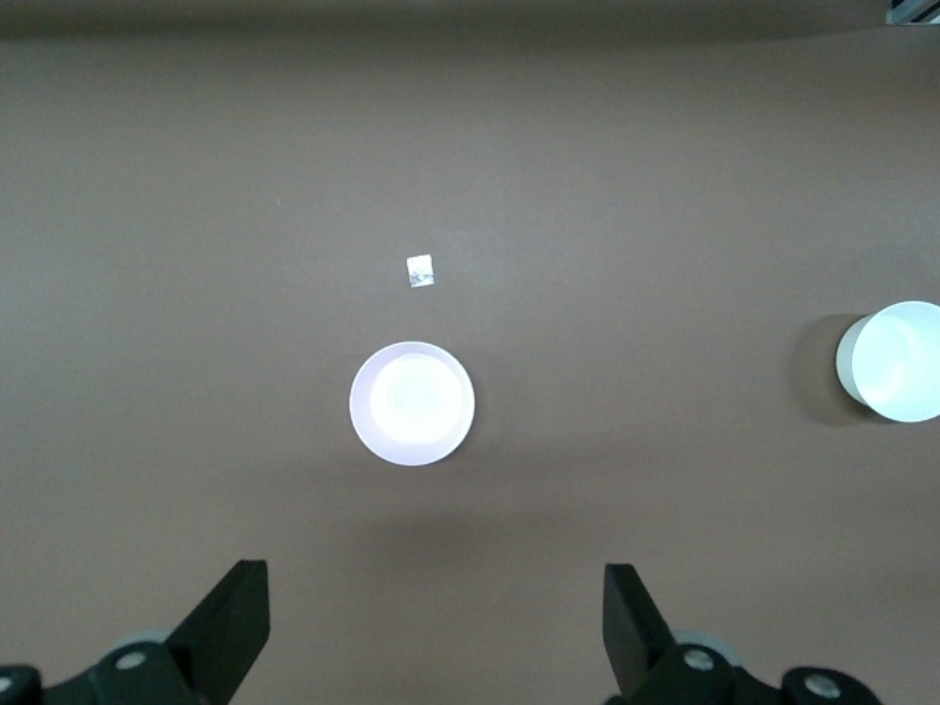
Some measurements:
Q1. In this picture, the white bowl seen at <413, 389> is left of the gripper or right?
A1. Going by the photo, left.

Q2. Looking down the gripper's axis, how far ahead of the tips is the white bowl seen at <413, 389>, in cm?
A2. Looks like 42.4 cm.

